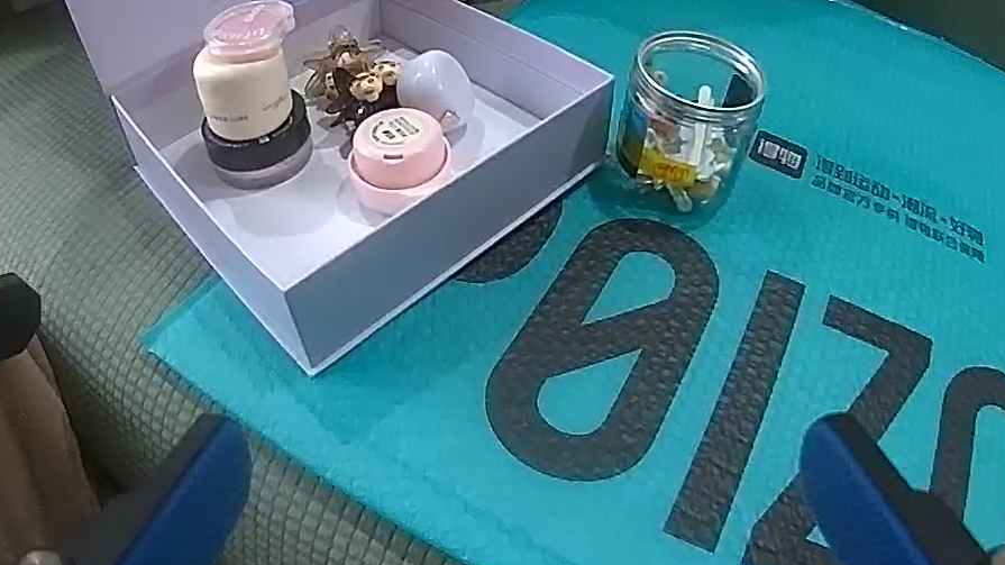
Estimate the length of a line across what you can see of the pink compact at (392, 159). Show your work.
Real span ~ 5.6 cm
Edges: (351, 180), (444, 133)
Apparent span = sqrt((444 - 351)**2 + (180 - 133)**2) = 104 px
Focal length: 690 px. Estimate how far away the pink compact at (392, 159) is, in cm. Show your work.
Depth = focal length * real span / apparent span = 690 * 5.6 / 104 = 37.2 cm
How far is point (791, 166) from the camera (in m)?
0.43
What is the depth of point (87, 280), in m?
0.34
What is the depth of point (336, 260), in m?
0.28
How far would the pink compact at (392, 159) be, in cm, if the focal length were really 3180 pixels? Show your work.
Depth = focal length * real span / apparent span = 3180 * 5.6 / 104 = 171.2 cm
